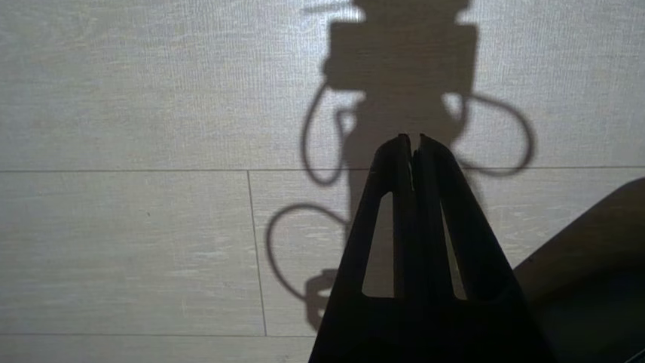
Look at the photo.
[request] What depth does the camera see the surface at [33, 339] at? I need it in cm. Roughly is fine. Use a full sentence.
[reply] Along the camera's viewing axis, the surface at [33, 339] is 59 cm out.
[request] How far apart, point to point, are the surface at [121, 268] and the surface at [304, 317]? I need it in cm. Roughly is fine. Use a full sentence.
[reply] The real-world distance between the surface at [121, 268] and the surface at [304, 317] is approximately 20 cm.
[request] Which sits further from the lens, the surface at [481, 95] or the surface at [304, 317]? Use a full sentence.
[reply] From the camera's viewpoint, the farther of the surface at [304, 317] and the surface at [481, 95] is the surface at [304, 317].
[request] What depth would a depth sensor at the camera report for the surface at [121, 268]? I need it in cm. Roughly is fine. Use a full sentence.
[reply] Looking through the camera, the surface at [121, 268] is about 54 cm away.
